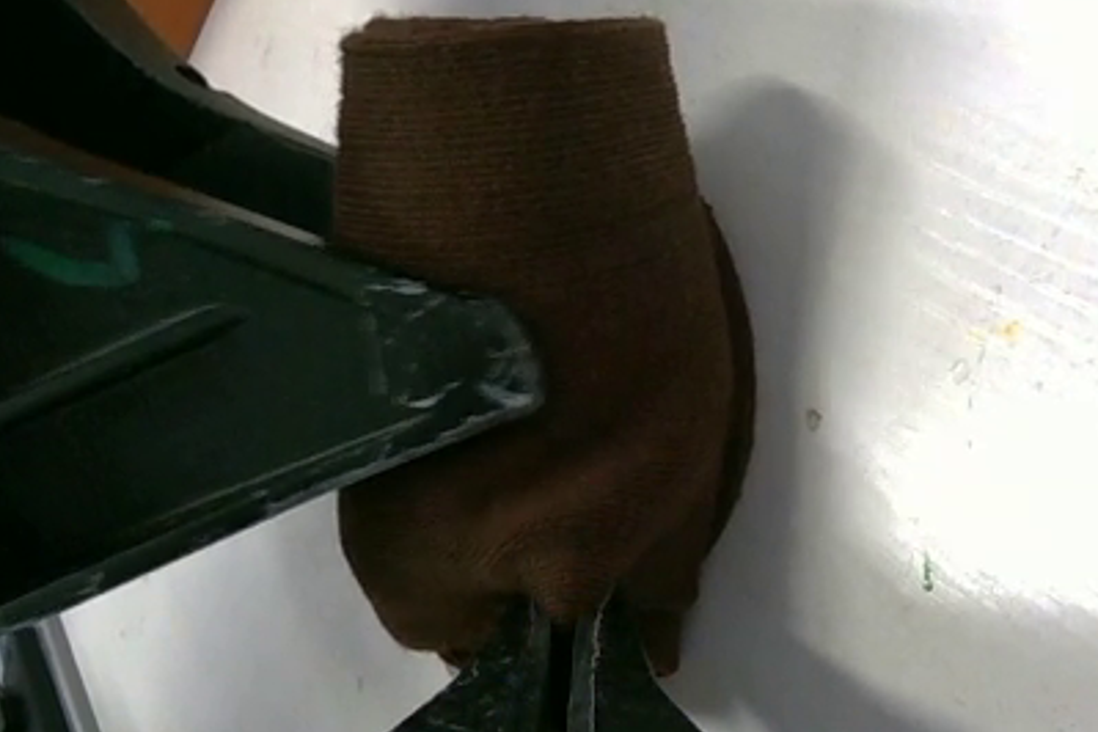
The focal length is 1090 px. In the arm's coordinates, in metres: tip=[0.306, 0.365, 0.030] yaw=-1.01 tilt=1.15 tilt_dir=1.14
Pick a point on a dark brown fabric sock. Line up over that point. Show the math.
Dark brown fabric sock: pixel (513, 152)
Spot straight below the gripper: (572, 613)
Offset right in the image ~ 0.023 m (as if seen from straight overhead; perspective puts the point's pixel left of the landing spot)
Offset up in the image ~ 0.053 m
Image right, in the arm's axes = (cos(yaw), sin(yaw)) = (cos(-1.01), sin(-1.01)) = (0.532, -0.847)
Image up, in the arm's axes = (-sin(yaw), cos(yaw)) = (0.847, 0.532)
Move = offset right * image right + offset up * image up = 0.023 * (0.532, -0.847) + 0.053 * (0.847, 0.532) = (0.057, 0.009) m
New position = tip + move = (0.306, 0.365) + (0.057, 0.009) = (0.363, 0.374) m
Distance to move = sqrt(0.057**2 + 0.009**2) = 0.058 m
Already lined up (within 0.02 m)? 0.058 >= 0.02, so no
